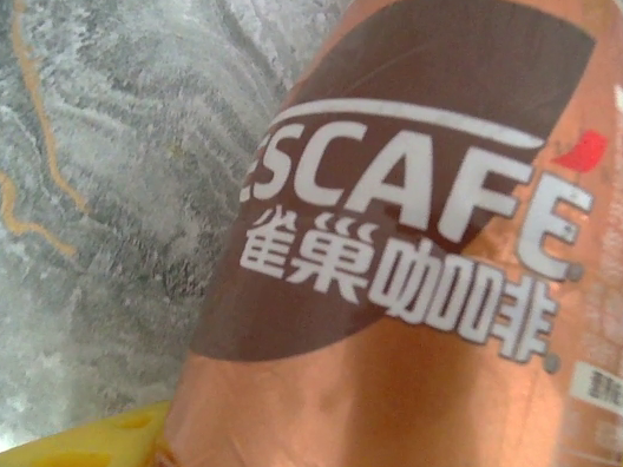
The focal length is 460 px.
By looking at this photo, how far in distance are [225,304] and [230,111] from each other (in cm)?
5.0

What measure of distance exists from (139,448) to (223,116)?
2.46 inches

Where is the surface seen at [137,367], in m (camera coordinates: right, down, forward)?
(-0.035, 0.027, 0.093)

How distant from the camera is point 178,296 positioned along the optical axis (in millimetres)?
94

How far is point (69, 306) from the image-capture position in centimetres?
8.9

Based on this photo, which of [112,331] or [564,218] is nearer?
[564,218]

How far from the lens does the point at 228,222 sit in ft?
0.315

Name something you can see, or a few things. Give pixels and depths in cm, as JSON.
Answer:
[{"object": "brown coffee bottle", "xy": [424, 273], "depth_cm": 4.8}, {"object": "marble table", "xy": [71, 143], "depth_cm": 8.7}]

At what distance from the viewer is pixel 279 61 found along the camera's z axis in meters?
0.096

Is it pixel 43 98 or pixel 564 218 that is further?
pixel 43 98

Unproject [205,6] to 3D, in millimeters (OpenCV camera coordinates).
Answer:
(-21, -45, 92)

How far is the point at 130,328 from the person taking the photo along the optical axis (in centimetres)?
9.2

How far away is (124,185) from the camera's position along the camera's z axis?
0.090 metres

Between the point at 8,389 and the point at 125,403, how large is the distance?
0.022 m

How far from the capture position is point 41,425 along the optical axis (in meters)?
0.089

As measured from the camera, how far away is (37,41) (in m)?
0.085

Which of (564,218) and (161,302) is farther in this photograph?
(161,302)

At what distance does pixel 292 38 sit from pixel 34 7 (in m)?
0.048
